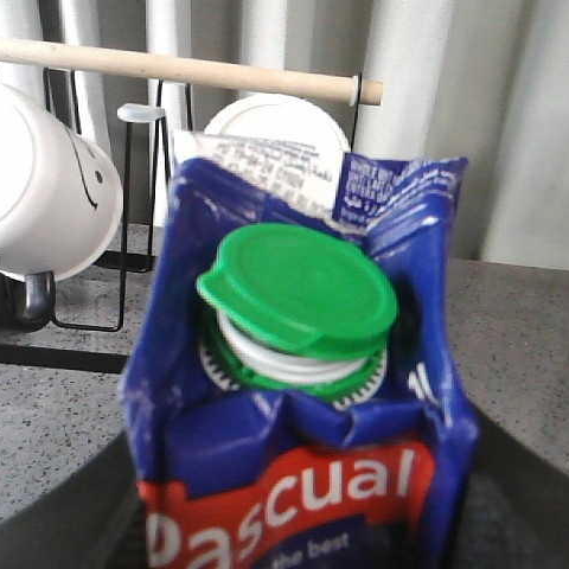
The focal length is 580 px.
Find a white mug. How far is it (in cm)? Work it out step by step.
Pixel: (30, 192)
Opposite edges: (29, 98), (29, 274)
Apparent size = 274 − 98 = 176 px
Physical size ≈ 8.6 cm
Distance = focal length × physical size / apparent size = 580 × 8.6 / 176 = 28.3 cm
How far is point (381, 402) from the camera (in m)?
0.089
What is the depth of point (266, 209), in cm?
11.3
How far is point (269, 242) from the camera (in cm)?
9.8
